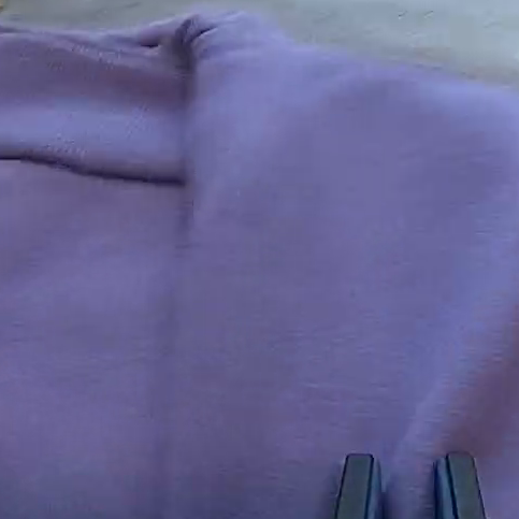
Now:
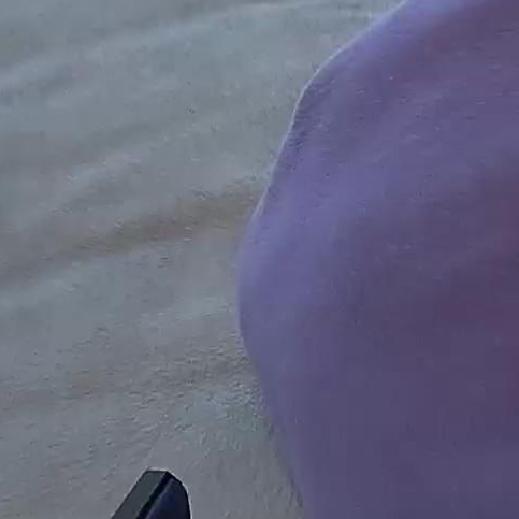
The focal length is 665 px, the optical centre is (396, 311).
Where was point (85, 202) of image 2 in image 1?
[373, 10]
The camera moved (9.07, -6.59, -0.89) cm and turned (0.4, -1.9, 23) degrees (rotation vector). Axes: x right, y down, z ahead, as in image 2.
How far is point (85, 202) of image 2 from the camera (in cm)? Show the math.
Same point in image 1: (373, 10)
Lens distortion: too large to triangulate
Depth ≈ 27.6 cm
